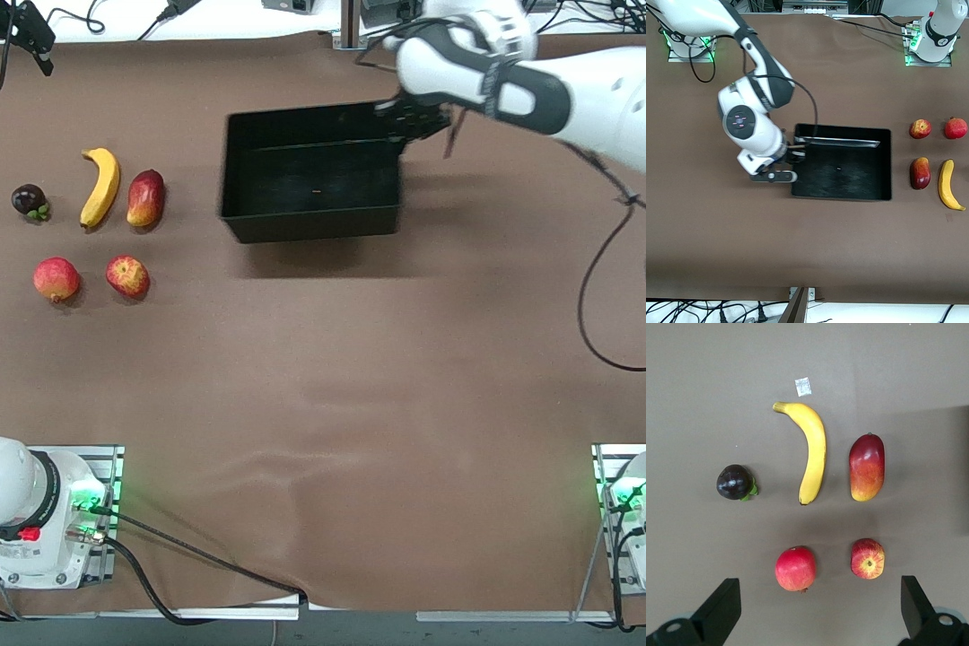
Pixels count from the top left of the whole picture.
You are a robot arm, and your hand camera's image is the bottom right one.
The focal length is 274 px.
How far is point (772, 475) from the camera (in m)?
0.516
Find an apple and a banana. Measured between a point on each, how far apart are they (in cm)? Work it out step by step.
Apple: pixel (868, 557), depth: about 49.1 cm
Banana: pixel (811, 451), depth: about 47.6 cm
Offset in the image plane: about 21.4 cm
Depth offset = 49.1 - 47.6 = 1.5 cm
Straight-line distance = sqrt(offset in the image plane^2 + depth offset^2) = sqrt(21.4^2 + 1.5^2) = 21.5 cm
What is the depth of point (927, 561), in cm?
56.3
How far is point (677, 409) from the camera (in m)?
0.485
